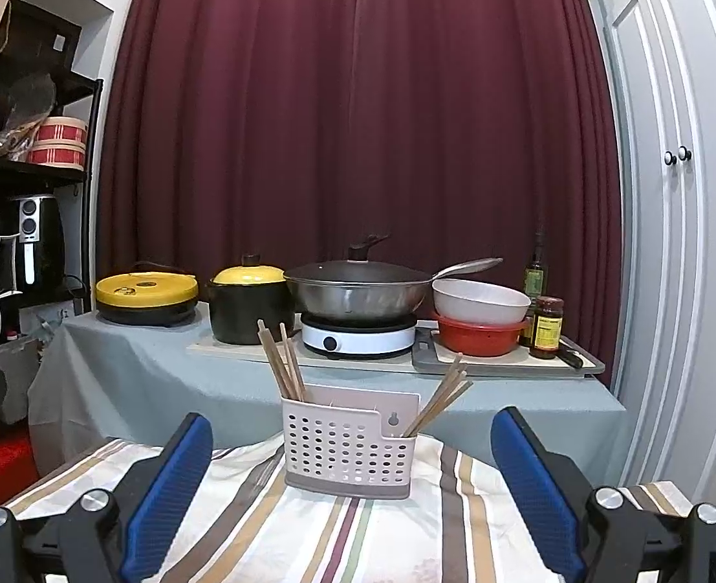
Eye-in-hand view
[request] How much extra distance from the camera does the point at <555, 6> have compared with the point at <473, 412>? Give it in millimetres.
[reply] about 197 mm
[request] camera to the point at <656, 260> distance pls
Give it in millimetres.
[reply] about 822 mm
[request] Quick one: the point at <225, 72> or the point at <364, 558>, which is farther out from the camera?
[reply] the point at <225, 72>
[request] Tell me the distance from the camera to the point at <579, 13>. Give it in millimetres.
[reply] about 833 mm
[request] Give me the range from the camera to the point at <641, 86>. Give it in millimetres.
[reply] about 802 mm
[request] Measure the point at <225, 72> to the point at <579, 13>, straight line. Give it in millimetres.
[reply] about 1180 mm
